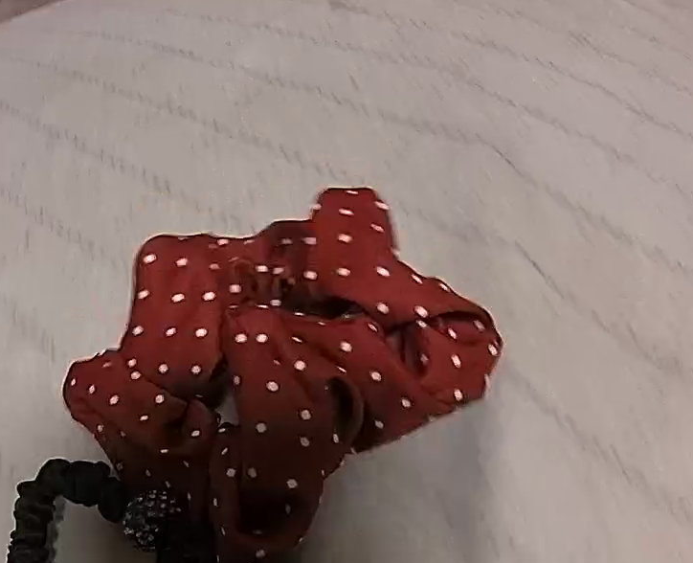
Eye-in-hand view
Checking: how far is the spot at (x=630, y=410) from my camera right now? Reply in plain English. Roughly 13.0 centimeters from the viewpoint.
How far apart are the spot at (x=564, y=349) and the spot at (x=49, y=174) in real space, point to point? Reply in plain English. It comes to 19.2 centimeters.
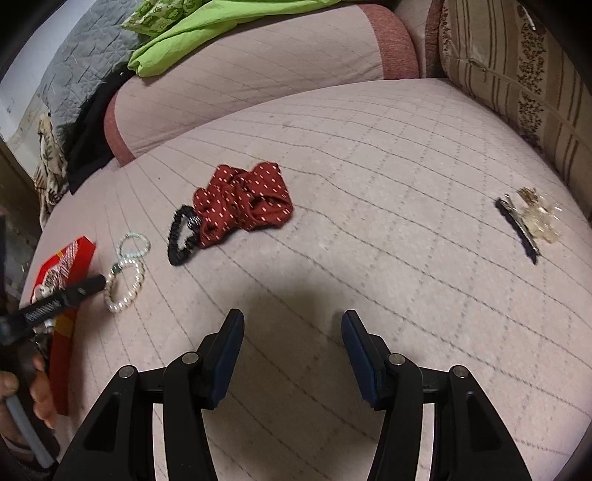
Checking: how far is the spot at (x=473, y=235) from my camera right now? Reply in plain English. Roughly 12.7 centimeters from the viewpoint.
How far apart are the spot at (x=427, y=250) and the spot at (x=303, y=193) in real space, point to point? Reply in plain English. It comes to 11.1 centimeters.
